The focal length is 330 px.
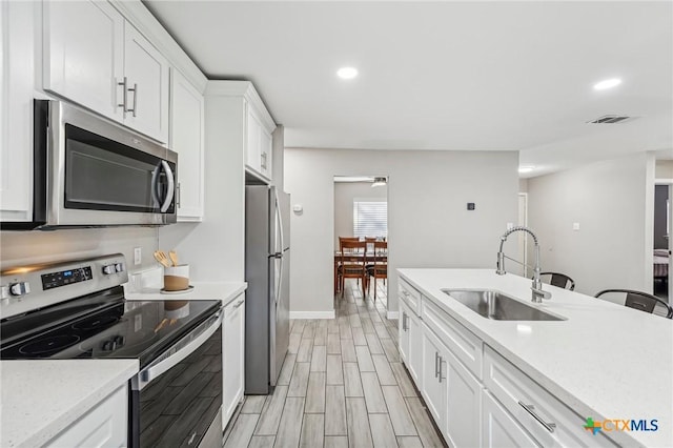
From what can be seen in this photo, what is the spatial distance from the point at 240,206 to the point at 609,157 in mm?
6154

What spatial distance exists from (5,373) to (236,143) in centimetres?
181

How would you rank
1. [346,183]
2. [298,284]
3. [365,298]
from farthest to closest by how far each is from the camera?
[346,183] → [365,298] → [298,284]

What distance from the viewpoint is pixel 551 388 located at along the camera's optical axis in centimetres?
95

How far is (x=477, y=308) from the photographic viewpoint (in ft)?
7.66

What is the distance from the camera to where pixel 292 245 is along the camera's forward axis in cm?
468

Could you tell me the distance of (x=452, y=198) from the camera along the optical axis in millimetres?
4914

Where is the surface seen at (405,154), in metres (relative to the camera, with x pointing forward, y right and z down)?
(4.85, 1.01, -1.02)

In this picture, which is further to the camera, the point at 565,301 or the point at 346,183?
the point at 346,183

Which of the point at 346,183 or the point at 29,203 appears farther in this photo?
the point at 346,183

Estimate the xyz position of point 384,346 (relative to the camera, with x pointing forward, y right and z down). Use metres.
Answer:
(3.64, 0.53, 1.34)

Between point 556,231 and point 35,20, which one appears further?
point 556,231

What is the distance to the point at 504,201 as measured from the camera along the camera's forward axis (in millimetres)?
4949

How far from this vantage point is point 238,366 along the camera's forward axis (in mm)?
2311

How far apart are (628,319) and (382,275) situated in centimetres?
422

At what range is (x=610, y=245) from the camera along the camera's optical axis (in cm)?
558

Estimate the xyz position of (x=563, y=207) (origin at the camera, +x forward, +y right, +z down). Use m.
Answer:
(6.79, 4.64, -0.33)

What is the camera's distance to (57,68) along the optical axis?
1.12m

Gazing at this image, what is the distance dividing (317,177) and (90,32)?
347 cm

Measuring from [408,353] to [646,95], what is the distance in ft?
9.61

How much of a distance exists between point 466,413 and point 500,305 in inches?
35.3

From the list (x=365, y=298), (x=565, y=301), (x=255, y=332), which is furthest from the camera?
(x=365, y=298)

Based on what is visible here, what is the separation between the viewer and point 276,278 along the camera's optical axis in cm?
267
